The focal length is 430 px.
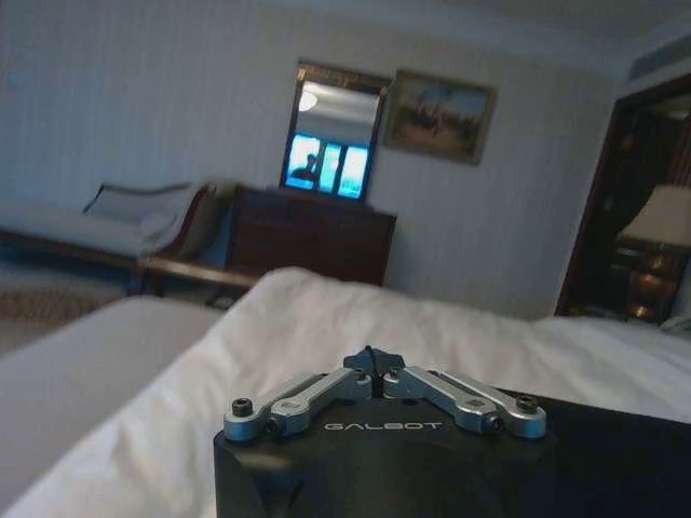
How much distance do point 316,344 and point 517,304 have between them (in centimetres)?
311.8

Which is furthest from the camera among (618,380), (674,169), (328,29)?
(328,29)

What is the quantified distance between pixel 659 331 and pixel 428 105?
2.46 meters

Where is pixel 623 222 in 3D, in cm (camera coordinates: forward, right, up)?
(323.6, 211.1, 32.0)

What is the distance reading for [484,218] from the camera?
11.536 ft

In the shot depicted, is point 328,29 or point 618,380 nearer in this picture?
point 618,380

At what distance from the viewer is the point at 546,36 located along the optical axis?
3.30 metres

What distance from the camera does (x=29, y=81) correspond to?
129.93 inches

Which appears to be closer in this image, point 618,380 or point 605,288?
point 618,380

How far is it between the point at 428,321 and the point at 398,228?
91.10 inches

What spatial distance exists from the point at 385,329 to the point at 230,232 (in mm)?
2178

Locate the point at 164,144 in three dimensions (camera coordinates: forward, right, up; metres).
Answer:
(3.391, -1.461, 0.965)

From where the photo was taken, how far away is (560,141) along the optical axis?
342.8cm

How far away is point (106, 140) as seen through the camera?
3379mm

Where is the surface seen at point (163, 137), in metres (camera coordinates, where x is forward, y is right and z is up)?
(3.382, -1.466, 1.014)

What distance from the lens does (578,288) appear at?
11.227ft

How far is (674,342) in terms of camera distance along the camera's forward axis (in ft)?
4.35

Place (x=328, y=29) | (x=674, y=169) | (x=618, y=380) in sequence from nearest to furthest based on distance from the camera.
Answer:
1. (x=618, y=380)
2. (x=674, y=169)
3. (x=328, y=29)

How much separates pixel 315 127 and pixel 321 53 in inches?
22.34

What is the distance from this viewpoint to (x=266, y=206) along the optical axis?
298.7cm

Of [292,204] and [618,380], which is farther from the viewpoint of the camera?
[292,204]

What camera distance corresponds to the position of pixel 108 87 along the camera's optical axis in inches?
130.59

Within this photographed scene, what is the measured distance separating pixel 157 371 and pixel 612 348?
1.29 m
